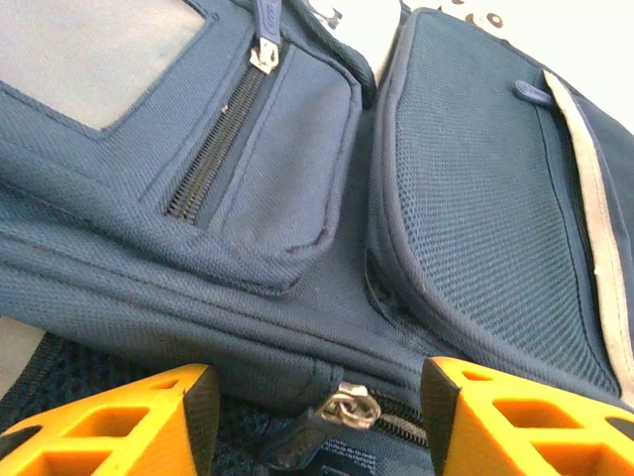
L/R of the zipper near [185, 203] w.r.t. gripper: left
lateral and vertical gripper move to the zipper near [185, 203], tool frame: 3.3 cm left and 3.9 cm up
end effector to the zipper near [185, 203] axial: 1.8 cm
